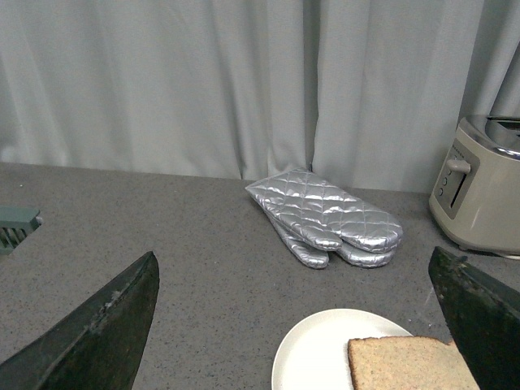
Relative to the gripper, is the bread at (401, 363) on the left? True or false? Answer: false
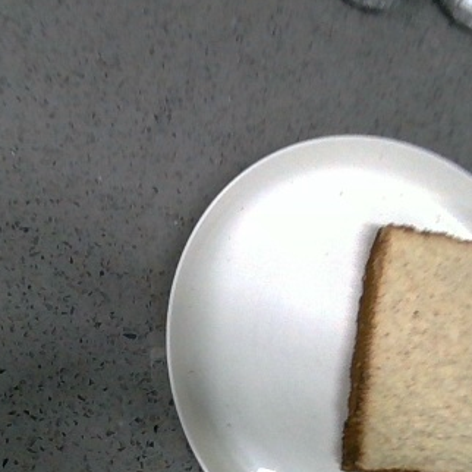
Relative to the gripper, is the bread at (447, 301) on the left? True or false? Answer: false
